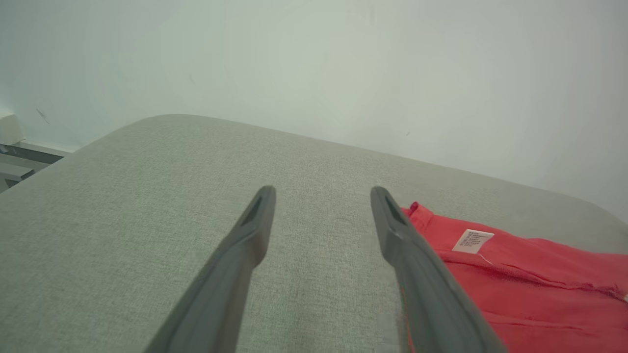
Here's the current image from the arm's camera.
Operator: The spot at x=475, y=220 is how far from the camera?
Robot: 12.4 inches
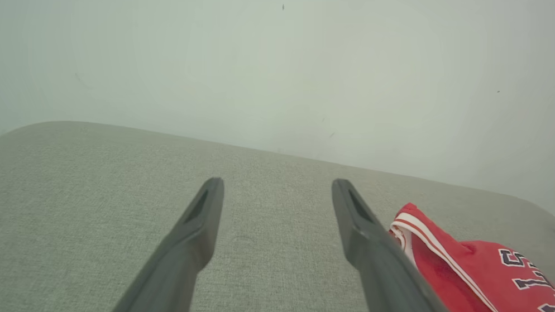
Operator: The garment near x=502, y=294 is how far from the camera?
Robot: 9.7 inches
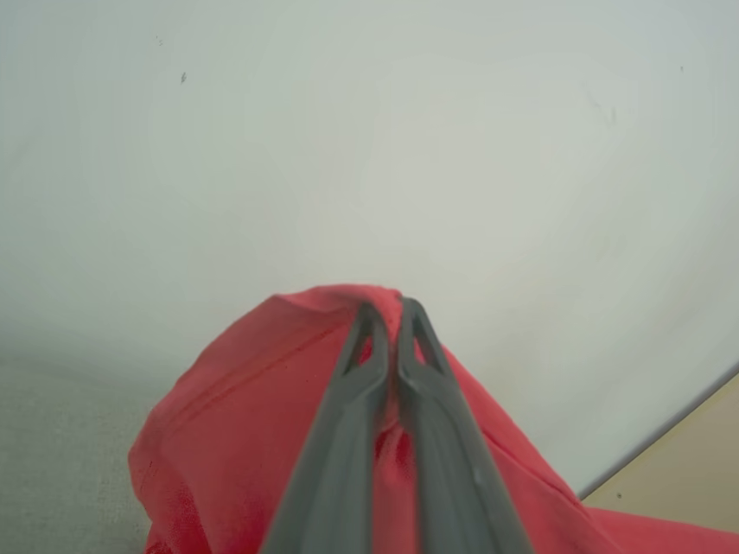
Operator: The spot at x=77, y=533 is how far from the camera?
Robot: 9.9 inches
